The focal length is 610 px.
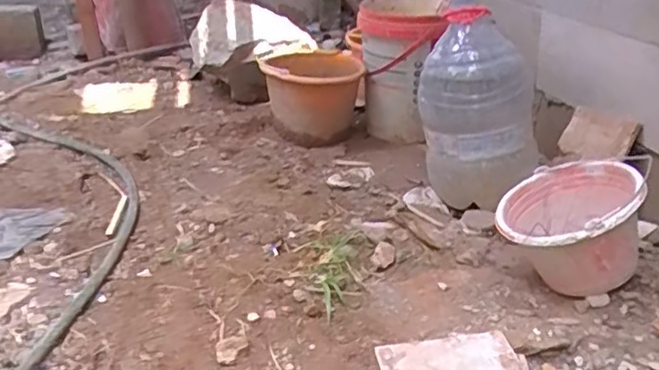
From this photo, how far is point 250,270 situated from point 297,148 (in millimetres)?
620

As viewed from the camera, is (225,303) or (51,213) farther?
(51,213)

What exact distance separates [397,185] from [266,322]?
0.599 meters

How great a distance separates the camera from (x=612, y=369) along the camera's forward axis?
0.936 metres

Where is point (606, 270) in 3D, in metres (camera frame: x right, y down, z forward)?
(0.462, 0.144, 1.027)

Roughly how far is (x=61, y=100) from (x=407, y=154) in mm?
1371

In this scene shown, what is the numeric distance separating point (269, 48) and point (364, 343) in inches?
49.44

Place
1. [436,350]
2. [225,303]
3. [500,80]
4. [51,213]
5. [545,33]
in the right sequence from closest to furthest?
1. [436,350]
2. [225,303]
3. [500,80]
4. [51,213]
5. [545,33]

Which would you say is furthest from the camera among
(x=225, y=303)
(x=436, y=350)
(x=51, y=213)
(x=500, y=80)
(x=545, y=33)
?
(x=545, y=33)

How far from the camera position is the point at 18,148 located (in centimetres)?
169.8

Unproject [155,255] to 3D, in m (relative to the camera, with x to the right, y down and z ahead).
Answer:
(-0.360, 0.147, 1.272)

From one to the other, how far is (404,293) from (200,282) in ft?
1.293

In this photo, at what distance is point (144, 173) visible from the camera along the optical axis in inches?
69.01

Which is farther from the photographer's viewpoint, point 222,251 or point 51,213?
point 51,213

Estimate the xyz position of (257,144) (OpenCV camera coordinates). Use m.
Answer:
(-0.209, -0.118, 1.790)

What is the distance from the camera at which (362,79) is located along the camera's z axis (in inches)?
68.77

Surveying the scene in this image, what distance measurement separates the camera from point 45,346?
103.8cm

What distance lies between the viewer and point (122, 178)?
5.137 feet

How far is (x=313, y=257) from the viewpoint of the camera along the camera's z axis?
1.247 meters

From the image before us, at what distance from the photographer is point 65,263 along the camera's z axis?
4.204ft

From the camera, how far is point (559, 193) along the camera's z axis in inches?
45.02

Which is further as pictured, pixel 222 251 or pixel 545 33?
pixel 545 33

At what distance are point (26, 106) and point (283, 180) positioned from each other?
1.250 m
